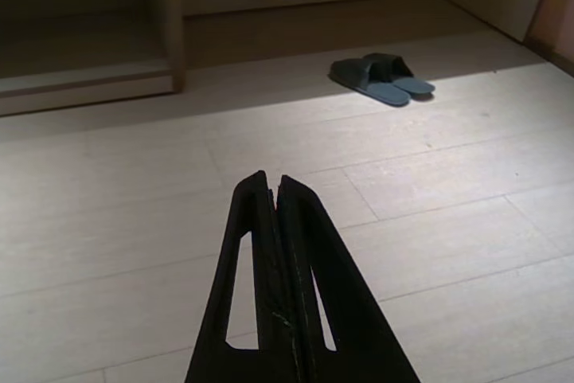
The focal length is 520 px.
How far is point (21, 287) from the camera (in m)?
0.949
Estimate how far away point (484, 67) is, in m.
1.622
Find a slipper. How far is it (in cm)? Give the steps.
Location: (357, 73)
Edges: (333, 63), (409, 94)
Span in the image = √((409 − 333)² + (94 − 63)²) = 82 px
True span ≈ 25.0 cm
Depth = focal length × true span / span in the image = 520 × 25.0 / 82 = 158.5 cm
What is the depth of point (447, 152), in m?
1.281
